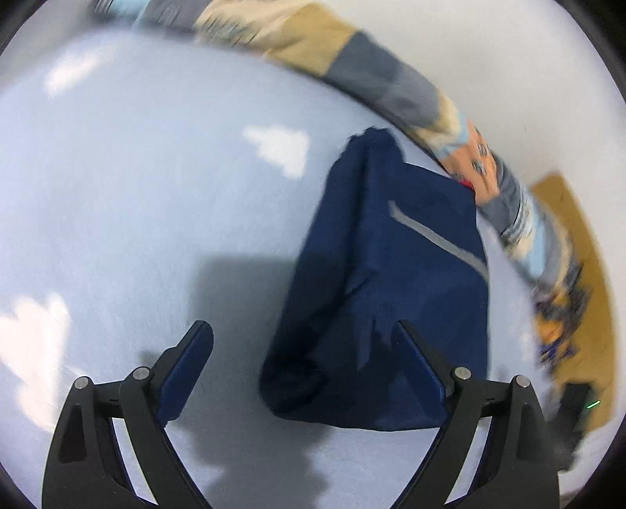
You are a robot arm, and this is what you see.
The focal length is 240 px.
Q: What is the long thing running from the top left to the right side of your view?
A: It is a padded roll, like a bolster, with a multicoloured patchwork pattern.
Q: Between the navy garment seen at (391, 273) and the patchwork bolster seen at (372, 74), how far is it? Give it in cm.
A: 36.2 cm
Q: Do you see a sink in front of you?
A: No, there isn't one.
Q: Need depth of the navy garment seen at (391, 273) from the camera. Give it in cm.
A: 18.7 cm
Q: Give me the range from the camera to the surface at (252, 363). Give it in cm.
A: 14.0 cm
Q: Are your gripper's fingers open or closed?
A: My gripper's fingers are open.
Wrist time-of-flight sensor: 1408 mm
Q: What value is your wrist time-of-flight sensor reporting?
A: My wrist time-of-flight sensor is reporting 1408 mm.
